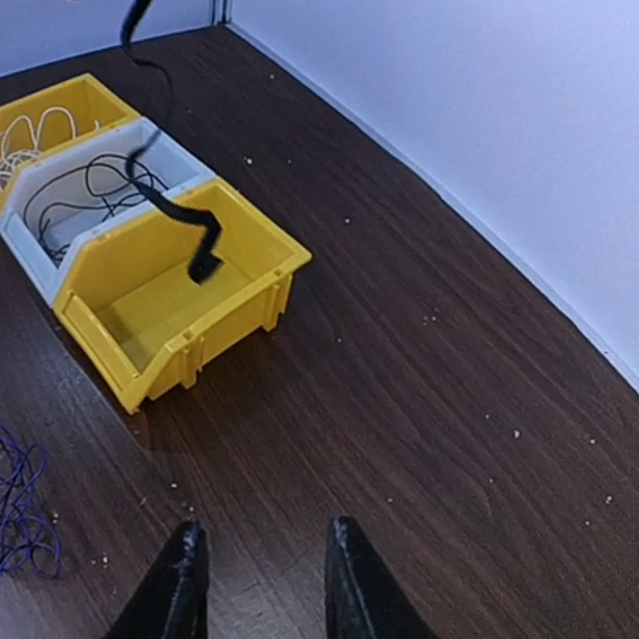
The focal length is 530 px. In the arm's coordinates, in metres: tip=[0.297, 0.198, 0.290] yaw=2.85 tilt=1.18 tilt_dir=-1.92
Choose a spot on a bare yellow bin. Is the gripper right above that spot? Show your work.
Bare yellow bin: at (148, 325)
Where the gripper would land: (214, 631)
Gap right in the picture ≈ -0.066 m
Gap up in the picture ≈ 0.245 m
Picture right, in the arm's axes = (cos(yaw), sin(yaw)) = (cos(2.85), sin(2.85)) = (-0.958, 0.287)
Picture up, in the arm's axes = (-sin(yaw), cos(yaw)) = (-0.287, -0.958)
Move = gap right · picture right + gap up · picture up = -0.066 · (-0.958, 0.287) + 0.245 · (-0.287, -0.958) = (-0.007, -0.254) m
Target = tip + move = (0.297, 0.198) + (-0.007, -0.254) = (0.290, -0.056) m
Distance to move = √((-0.007)² + (-0.254)²) = 0.254 m
Lined up (within 0.02 m)? 0.254 ≥ 0.02, so no
